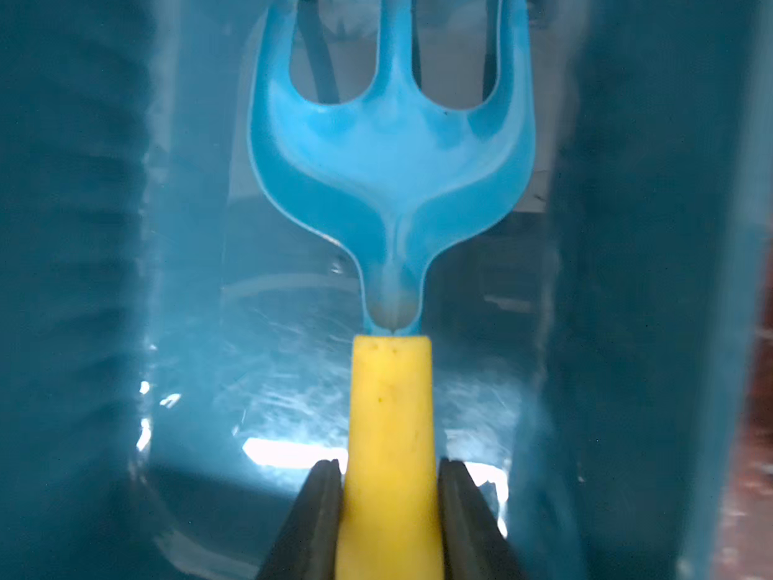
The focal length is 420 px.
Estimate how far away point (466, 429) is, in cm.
14.1
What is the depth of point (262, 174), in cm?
10.6
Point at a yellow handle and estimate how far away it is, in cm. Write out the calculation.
Pixel: (391, 538)
Edge pixels: (346, 478), (436, 478)
Apparent size = 436 - 346 = 90 px
Physical size ≈ 1.7 cm
Distance = focal length * physical size / apparent size = 420 * 1.7 / 90 = 7.9 cm
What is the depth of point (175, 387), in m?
0.15
